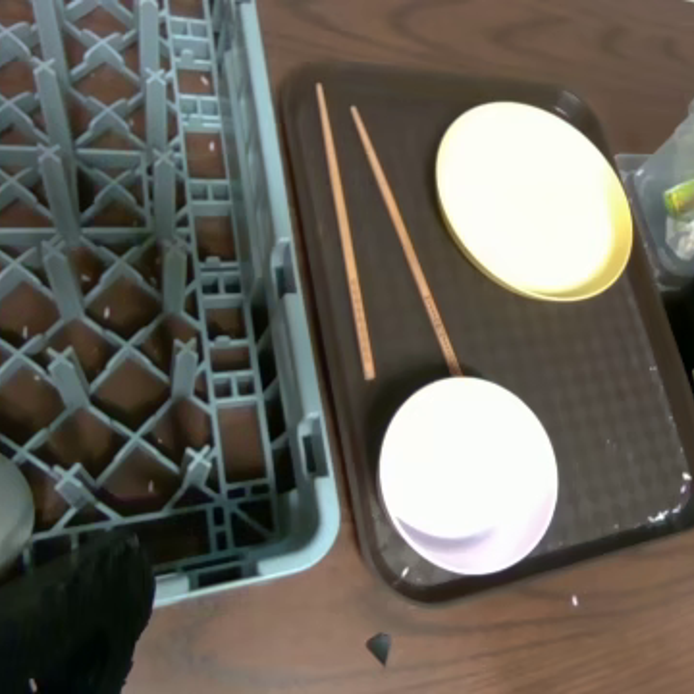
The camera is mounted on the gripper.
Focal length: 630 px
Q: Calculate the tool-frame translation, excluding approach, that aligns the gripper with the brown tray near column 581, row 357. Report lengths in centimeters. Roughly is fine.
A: Go 12 cm right and 16 cm down.
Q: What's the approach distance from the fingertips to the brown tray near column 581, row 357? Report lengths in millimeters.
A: 381 mm in the pointing direction.
